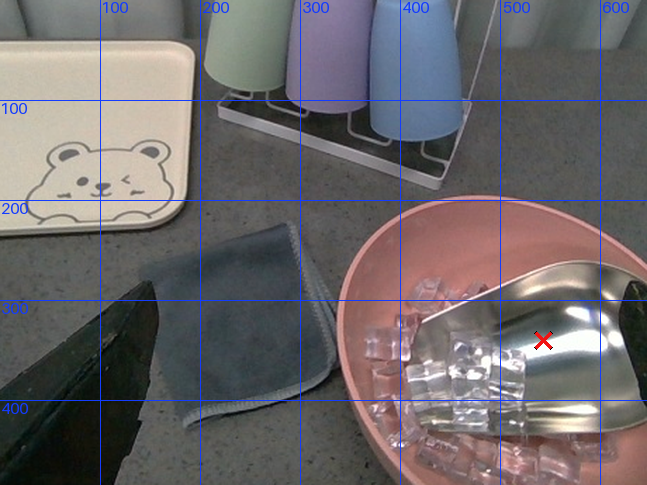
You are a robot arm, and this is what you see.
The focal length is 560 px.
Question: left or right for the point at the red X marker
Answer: right

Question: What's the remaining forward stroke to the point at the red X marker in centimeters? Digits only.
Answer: 15.3

